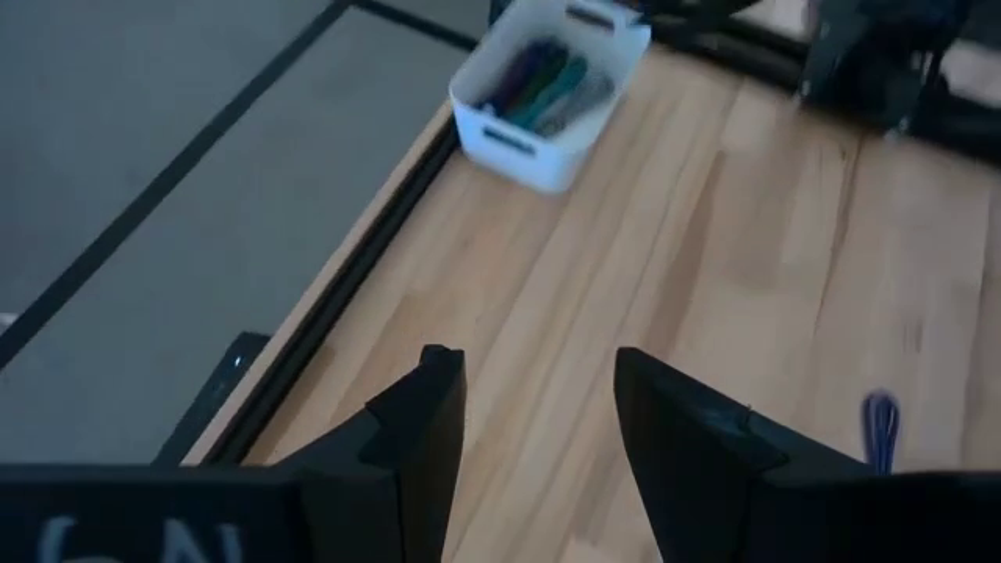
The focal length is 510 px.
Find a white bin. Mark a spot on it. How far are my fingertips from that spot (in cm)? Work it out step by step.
Where the fingertips would meet: pixel (550, 375), depth ~ 11.0 cm
White bin: pixel (537, 161), depth ~ 46.2 cm
Forward = object depth - fingertip depth = 46.2 - 11.0 = 35.2 cm
Right of the fingertips ~ 2.0 cm
Down from the fingertips ~ -13.3 cm
Distance = sqrt(forward**2 + right**2 + down**2) = sqrt(35.2**2 + 2.0**2 + (-13.3)**2) = 37.7 cm
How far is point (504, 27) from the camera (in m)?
0.502
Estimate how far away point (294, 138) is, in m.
1.587
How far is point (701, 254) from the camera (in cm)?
49.1
